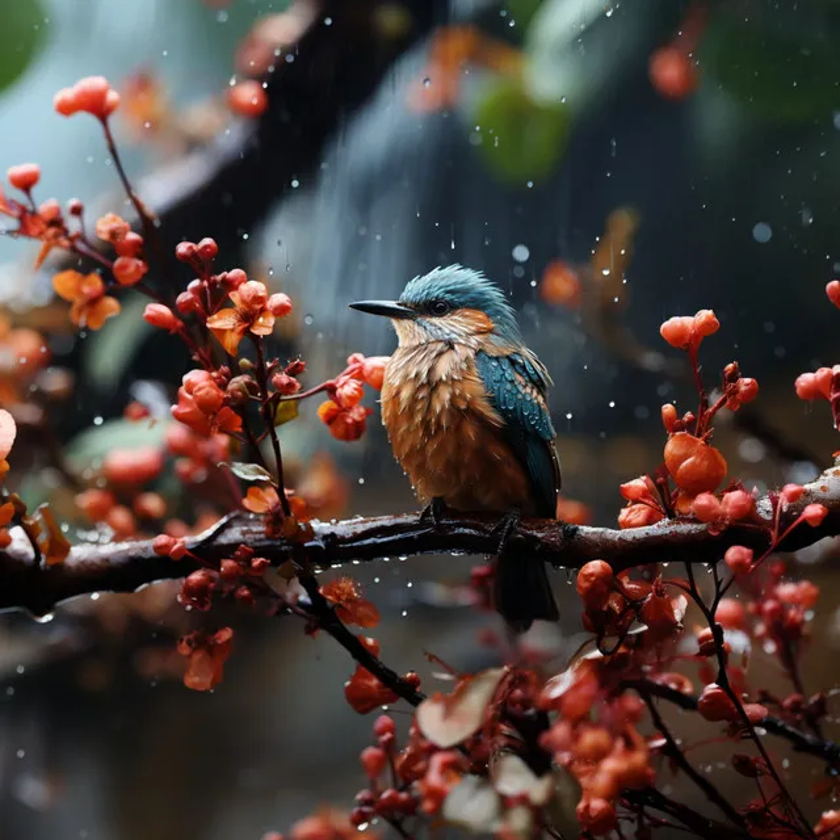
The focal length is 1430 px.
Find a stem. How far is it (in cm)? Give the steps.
Pixel: (742, 713)
Endpoints: (687, 563), (810, 836)
Span in pixels = sqrt((810 - 687)**2 + (836 - 563)**2) = 299 px
Real span ~ 9.8 cm
Depth = focal length * real span / span in pixels = 1430 * 9.8 / 299 = 46.9 cm
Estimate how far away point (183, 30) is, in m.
0.676
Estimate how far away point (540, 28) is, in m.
0.606
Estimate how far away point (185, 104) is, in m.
0.675
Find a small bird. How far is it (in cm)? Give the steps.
Pixel: (471, 418)
Endpoints: (429, 273), (537, 617)
Span in pixels = sqrt((537 - 429)**2 + (617 - 273)**2) = 361 px
Real span ~ 13.8 cm
Depth = focal length * real span / span in pixels = 1430 * 13.8 / 361 = 54.7 cm
